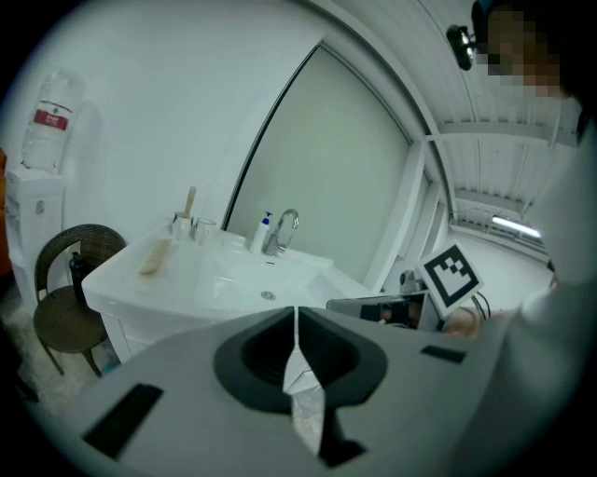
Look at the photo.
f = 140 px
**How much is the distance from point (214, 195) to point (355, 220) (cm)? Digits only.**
111.4

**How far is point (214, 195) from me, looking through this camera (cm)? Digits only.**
56.1

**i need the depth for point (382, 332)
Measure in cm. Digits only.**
6.2

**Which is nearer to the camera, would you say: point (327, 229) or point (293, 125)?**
point (293, 125)

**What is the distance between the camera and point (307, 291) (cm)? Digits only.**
75.7

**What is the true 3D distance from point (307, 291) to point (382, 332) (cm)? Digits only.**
73.7

